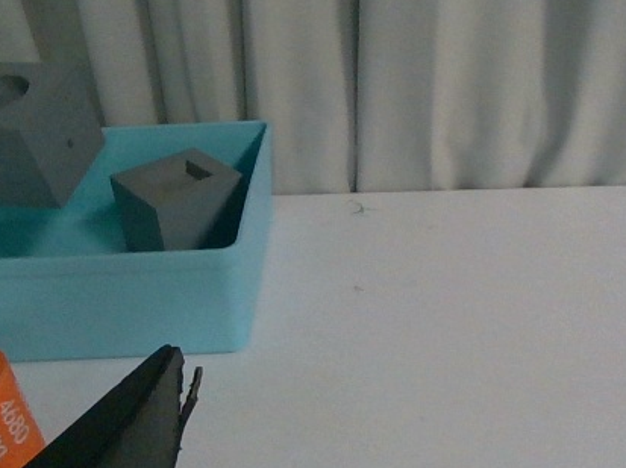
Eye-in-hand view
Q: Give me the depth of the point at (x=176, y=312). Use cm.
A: 46.9 cm from the camera.
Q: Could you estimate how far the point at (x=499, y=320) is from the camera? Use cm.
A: Depth: 51.6 cm.
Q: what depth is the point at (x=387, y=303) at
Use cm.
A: Maybe 54.5 cm.
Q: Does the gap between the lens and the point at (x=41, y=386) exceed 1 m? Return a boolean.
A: False
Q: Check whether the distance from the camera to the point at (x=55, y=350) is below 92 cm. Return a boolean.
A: True
